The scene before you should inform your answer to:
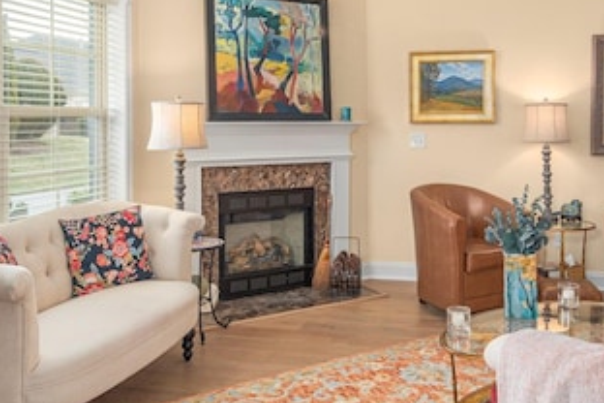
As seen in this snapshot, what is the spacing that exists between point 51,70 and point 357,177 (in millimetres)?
2470

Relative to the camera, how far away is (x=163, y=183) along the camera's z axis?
4.52 metres

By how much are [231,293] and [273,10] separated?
7.02ft

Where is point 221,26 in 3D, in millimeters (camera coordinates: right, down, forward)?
(-577, -1279, 4455)

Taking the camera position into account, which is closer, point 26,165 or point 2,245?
point 2,245

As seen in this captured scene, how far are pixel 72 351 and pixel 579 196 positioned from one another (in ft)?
12.2

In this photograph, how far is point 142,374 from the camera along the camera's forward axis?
3498 millimetres

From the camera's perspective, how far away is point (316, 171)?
5.00 metres

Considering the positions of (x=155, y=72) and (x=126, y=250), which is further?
(x=155, y=72)

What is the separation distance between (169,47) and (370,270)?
2.44 m

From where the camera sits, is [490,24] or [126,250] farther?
[490,24]

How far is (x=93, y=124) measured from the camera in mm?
4172

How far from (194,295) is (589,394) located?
8.05ft

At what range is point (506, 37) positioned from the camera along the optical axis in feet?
15.5

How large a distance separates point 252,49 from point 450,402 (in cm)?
282

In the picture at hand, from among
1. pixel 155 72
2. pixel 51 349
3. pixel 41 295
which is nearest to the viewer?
pixel 51 349

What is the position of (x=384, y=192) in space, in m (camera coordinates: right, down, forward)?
(0.71, -0.08, 5.24)

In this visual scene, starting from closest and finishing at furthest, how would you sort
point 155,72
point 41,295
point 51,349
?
point 51,349 < point 41,295 < point 155,72

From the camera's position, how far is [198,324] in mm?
3964

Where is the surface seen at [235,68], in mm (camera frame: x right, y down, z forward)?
(-482, -982, 4537)

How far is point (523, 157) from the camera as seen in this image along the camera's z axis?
480 centimetres

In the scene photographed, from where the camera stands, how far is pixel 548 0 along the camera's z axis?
4569mm

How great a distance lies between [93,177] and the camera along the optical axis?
13.9 ft
